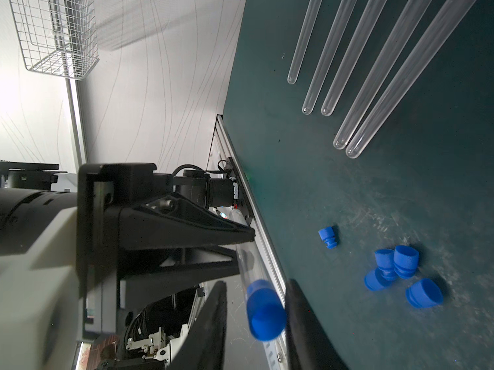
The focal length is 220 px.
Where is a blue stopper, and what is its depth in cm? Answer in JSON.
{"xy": [424, 295], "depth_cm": 15.4}
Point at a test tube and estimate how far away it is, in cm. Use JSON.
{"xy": [442, 28], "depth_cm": 16.5}
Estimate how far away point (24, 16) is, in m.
0.458
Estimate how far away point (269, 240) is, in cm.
37.9
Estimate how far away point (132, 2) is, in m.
0.509
